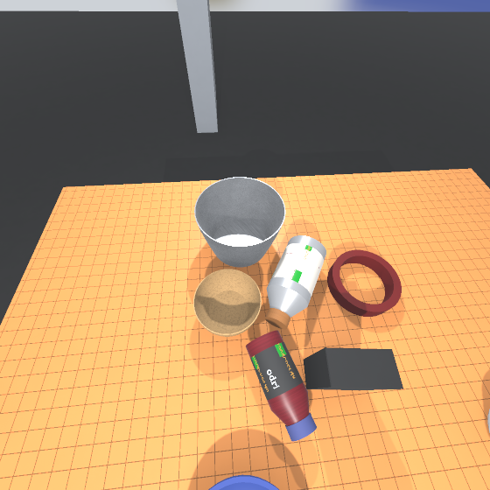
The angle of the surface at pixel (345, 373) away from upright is 90 deg.
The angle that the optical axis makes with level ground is 57 deg.
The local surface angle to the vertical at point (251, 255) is 11 deg.
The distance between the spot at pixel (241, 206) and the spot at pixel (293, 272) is 15.4 cm.
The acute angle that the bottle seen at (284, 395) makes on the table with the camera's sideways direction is 67 deg.
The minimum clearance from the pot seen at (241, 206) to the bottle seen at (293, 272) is 2.1 cm.
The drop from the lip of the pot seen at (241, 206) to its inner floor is 8.4 cm.
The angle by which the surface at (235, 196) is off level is 80 deg.
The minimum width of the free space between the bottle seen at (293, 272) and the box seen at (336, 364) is 3.9 cm.
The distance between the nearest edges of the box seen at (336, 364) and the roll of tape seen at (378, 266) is 6.2 cm.
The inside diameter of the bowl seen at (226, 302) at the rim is 8.4 cm.
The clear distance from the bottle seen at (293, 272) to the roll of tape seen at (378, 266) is 1.6 cm.
